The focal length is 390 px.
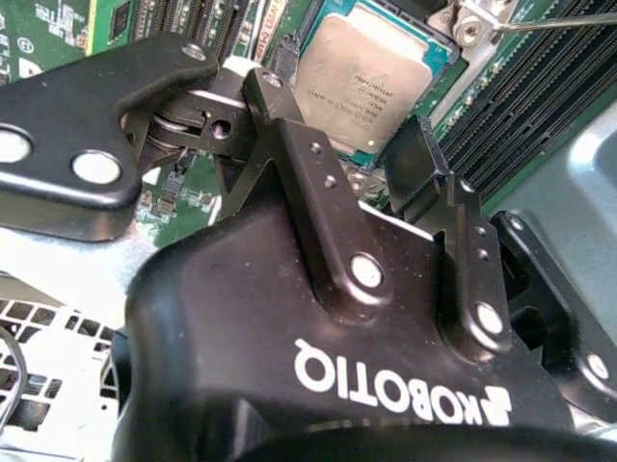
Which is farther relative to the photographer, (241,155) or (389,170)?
(389,170)

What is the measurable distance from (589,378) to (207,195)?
0.154 m

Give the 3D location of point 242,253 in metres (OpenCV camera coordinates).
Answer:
(-0.010, 0.004, 0.061)

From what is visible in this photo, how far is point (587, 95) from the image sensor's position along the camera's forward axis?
0.140 m

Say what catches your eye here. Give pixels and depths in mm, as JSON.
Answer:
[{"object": "cpu", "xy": [362, 81], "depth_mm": 132}]

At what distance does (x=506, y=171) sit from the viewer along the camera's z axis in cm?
16.4

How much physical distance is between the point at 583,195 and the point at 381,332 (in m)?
0.127

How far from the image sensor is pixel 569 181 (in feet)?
0.497

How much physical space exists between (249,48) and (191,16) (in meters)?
0.021

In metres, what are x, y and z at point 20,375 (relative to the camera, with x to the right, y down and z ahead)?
(-0.154, 0.078, 0.204)

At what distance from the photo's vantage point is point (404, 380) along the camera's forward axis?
5.8cm

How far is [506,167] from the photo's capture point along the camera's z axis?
16.3 centimetres

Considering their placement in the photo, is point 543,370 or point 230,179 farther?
point 230,179

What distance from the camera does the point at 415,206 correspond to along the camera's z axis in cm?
11.8

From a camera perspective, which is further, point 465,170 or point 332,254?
point 465,170

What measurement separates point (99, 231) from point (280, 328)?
1.25 inches

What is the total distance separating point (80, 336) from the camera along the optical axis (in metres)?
0.233

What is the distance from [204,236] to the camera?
6.1 cm
